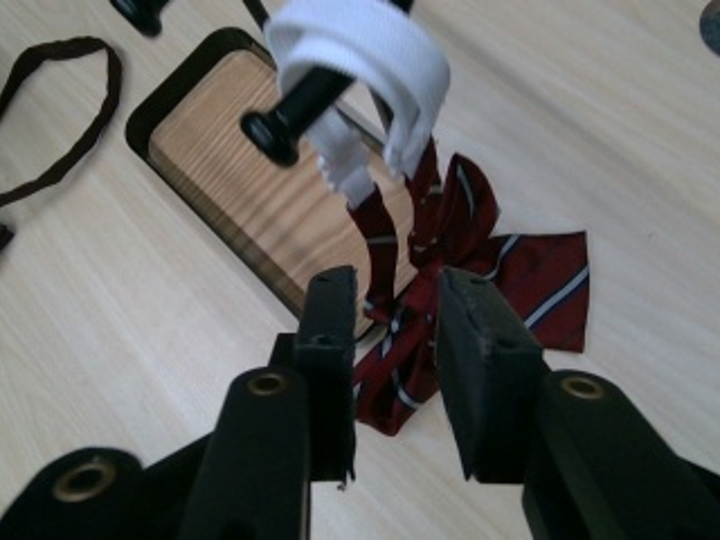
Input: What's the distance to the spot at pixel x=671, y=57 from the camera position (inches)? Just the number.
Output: 11.0
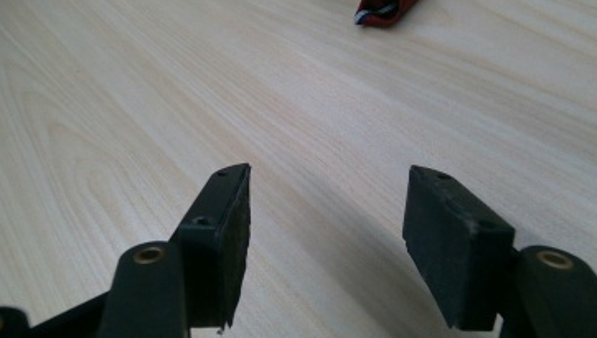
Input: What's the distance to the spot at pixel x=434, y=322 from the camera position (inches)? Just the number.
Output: 4.7
